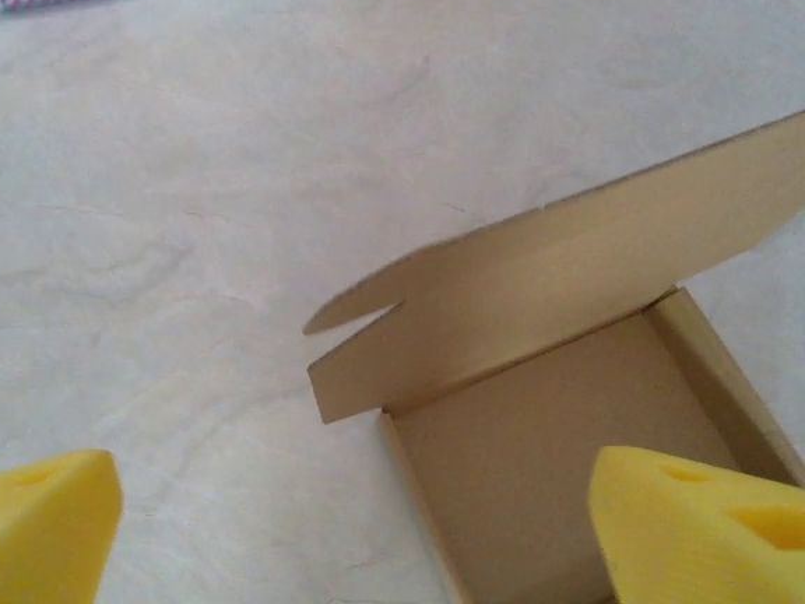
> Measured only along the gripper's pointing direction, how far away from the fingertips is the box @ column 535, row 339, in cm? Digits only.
19.0
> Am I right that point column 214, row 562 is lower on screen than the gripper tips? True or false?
true
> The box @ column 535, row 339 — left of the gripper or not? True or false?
false
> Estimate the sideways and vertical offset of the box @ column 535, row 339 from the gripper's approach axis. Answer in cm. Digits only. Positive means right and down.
[10.4, 9.6]
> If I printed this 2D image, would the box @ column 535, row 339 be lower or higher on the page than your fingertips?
higher
